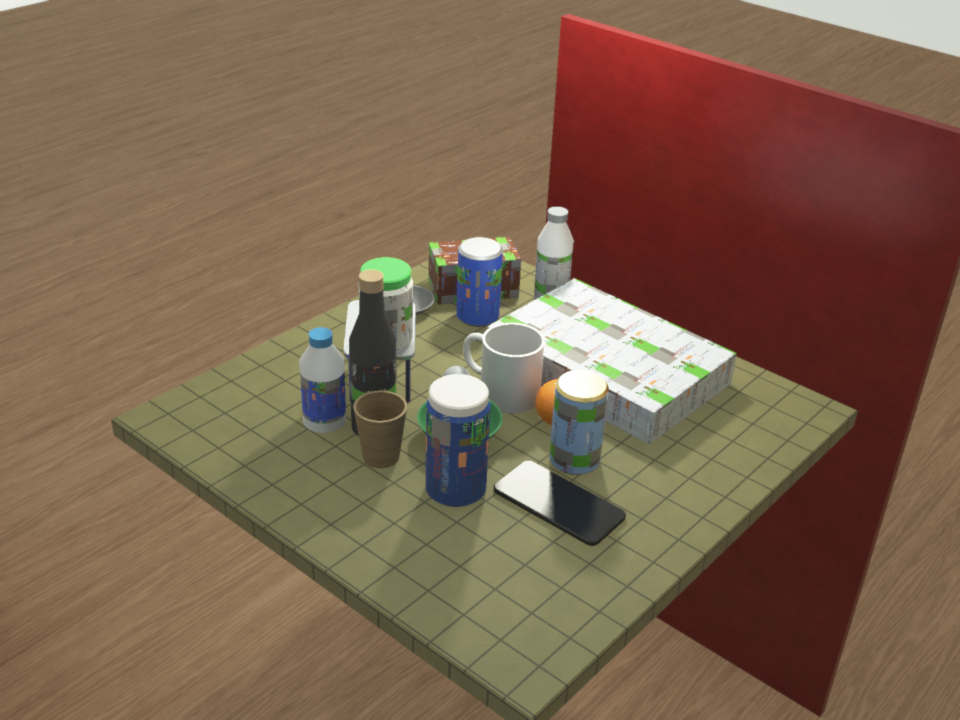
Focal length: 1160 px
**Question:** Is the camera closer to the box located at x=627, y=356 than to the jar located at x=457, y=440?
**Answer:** no

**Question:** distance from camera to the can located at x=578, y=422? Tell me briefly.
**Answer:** The depth is 143 cm.

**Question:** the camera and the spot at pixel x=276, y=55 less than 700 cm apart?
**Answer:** yes

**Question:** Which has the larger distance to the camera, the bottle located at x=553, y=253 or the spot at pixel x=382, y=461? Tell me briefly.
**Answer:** It would be the bottle located at x=553, y=253.

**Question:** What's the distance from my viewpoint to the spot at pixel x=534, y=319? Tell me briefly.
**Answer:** Estimated at 168 cm.

